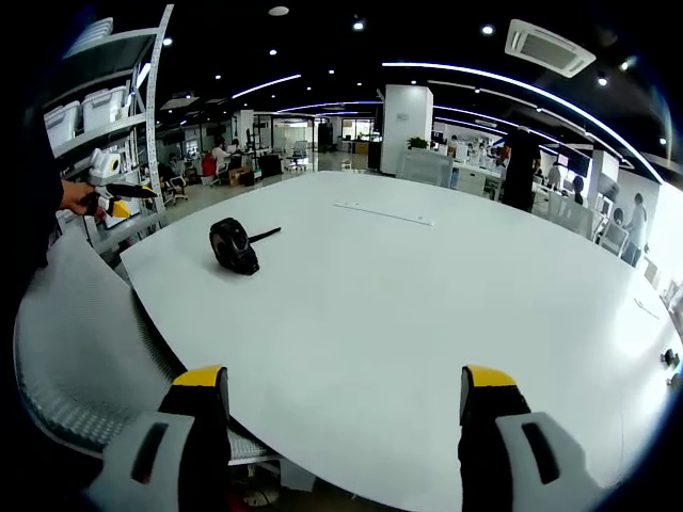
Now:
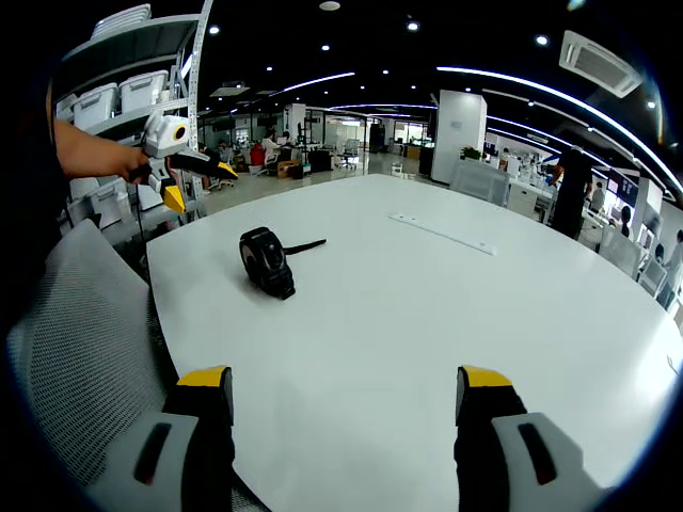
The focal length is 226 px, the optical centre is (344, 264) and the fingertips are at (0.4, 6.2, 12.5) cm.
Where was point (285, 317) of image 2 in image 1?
[253, 287]
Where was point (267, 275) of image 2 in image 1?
[235, 255]
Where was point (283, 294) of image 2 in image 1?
[250, 270]
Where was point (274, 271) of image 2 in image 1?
[241, 251]
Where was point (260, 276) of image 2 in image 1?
[229, 259]
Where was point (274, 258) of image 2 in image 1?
[240, 240]
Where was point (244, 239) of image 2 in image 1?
[214, 229]
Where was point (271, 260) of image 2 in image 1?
[238, 242]
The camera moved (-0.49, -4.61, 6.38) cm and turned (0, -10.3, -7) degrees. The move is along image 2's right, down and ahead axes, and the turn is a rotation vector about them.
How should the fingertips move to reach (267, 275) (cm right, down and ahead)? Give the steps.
Same point in image 1: (235, 255)
Lens distortion: too large to triangulate
Depth by eye ≈ 29.5 cm
Right of the camera ≈ -10.6 cm
Down from the camera ≈ 1.6 cm
From the fingertips = (right, down, depth) − fingertips = (-10.6, 1.6, 29.5) − (0.4, 6.2, 12.5) = (-11.0, -4.6, 17.0) cm
Would the fingertips close on that exact spot? no
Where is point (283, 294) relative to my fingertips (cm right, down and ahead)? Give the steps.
Same point in image 1: (250, 270)
Lens distortion: small
With the camera's turn undone = (250, 270) rotated by (0, 10.3, 7) degrees = (295, 261)
Parallax in y = 261 − 294 = -33 px
Pixels from centre = 261 − 264 = -3 px
Depth = (focal length × move down − pixels from centre × move ahead) / parallax = (226 × (-4.61) − (-3) × 6.38) / (-33) = (-1041.86 − (-19.14)) / (-33) = -1022.72 / (-33) = 31.0 cm
Right of the camera ≈ -8.6 cm
Down from the camera ≈ 4.3 cm
From the fingertips = (right, down, depth) − fingertips = (-8.6, 4.3, 31.0) − (0.4, 6.2, 12.5) = (-9.0, -1.9, 18.5) cm
Would the fingertips close on that exact spot? no
